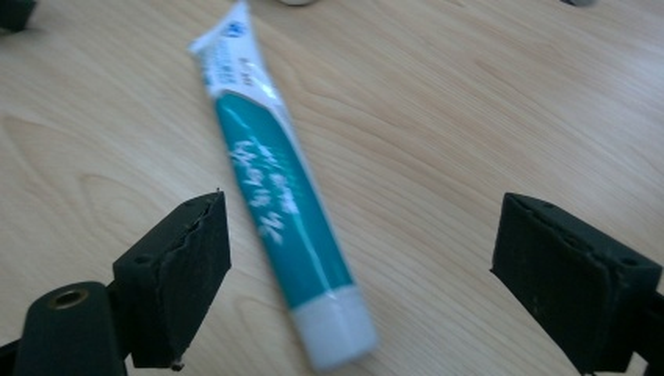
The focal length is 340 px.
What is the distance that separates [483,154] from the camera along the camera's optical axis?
8.04 inches

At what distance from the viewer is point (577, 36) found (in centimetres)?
27.5

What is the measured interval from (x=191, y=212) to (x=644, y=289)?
9.3cm

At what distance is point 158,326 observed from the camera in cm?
6.2

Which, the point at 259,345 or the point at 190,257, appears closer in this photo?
the point at 190,257

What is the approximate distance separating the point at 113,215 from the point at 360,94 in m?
0.150

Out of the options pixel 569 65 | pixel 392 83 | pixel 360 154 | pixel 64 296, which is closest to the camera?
pixel 64 296

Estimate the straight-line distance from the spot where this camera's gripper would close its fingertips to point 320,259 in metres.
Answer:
0.035

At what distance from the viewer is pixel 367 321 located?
0.448ft

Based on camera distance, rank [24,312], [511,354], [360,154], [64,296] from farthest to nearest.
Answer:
[360,154] → [511,354] → [24,312] → [64,296]

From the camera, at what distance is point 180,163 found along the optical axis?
174mm

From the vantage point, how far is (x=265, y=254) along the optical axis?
157 mm

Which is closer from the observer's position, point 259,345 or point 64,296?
point 64,296

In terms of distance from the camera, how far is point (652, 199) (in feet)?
0.673

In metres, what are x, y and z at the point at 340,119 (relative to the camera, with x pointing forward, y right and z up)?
(0.202, 0.005, 0.040)

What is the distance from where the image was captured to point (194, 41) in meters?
0.215

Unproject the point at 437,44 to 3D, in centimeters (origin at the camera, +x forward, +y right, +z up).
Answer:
(24.7, 7.7, 10.4)

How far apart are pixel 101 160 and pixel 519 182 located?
22.7 cm

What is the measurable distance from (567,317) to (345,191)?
11.9cm

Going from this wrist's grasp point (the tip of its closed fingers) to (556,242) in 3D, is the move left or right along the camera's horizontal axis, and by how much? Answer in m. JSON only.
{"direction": "right", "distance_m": 0.040}

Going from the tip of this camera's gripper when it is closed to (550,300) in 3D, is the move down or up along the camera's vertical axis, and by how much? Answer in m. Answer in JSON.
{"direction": "down", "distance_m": 0.019}

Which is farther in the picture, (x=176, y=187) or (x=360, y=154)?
(x=360, y=154)

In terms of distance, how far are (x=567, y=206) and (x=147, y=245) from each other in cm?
21.4

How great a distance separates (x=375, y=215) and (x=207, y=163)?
0.297 feet

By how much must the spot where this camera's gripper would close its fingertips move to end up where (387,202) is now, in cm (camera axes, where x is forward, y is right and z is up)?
(6.8, 2.1, -0.1)

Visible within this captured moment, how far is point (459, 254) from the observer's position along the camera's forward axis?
0.171m

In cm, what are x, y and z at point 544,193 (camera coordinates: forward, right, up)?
(19.7, 12.4, -0.3)
